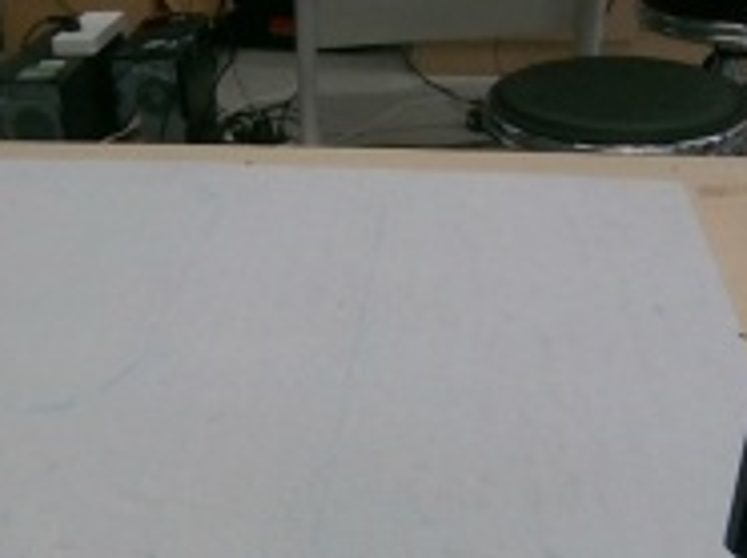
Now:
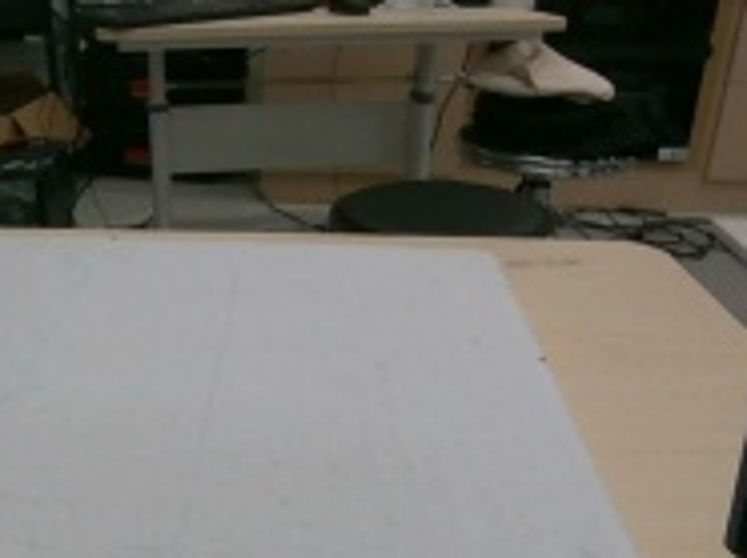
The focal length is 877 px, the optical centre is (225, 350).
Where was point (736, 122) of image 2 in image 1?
out of view
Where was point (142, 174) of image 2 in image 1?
[287, 47]
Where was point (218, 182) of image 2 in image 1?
[367, 53]
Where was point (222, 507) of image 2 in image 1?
[357, 522]
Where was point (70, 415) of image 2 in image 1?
[195, 393]
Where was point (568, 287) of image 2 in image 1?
out of view
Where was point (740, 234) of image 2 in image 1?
out of view
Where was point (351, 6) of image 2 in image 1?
out of view
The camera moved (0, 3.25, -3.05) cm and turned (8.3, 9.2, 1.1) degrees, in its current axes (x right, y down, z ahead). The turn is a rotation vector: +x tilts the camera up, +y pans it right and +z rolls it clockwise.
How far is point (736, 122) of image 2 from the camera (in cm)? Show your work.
Match in image 1: out of view, so can't triangulate
Depth by eye ≈ 255.8 cm
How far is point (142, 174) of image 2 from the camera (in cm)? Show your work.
Match in image 1: (287, 47)
Lens distortion: small
Corrected for the turn = (287, 47) rotated by (-8.3, -9.2, -1.1) degrees = (142, 183)
Disparity in y = 183 - 174 = 9 px, too small to triangulate
Depth by eye ≈ 306.0 cm
